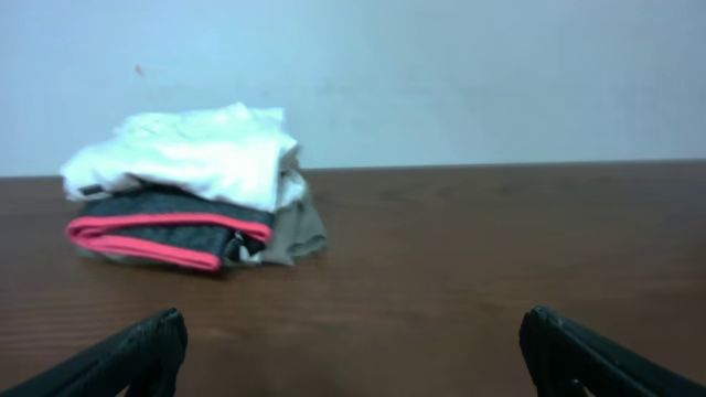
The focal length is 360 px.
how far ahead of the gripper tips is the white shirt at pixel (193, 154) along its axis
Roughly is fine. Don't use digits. Ten inches.
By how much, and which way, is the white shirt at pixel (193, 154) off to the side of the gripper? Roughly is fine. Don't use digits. Six inches left.
